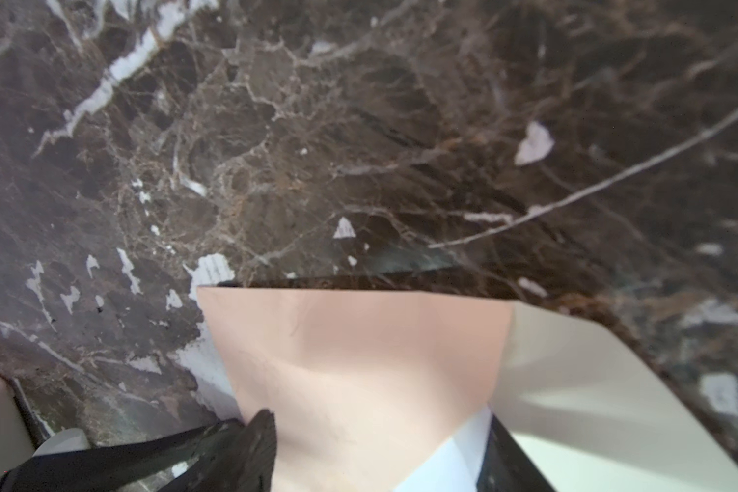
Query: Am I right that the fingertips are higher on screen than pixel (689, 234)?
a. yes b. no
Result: b
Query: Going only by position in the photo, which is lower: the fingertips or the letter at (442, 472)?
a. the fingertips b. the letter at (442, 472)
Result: b
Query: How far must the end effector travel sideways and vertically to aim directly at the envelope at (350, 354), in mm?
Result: 5 millimetres to the left; 1 millimetre up.
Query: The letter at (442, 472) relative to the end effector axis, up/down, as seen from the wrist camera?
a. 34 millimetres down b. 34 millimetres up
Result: a
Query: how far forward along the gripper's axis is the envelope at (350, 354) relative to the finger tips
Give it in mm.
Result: 15 millimetres.
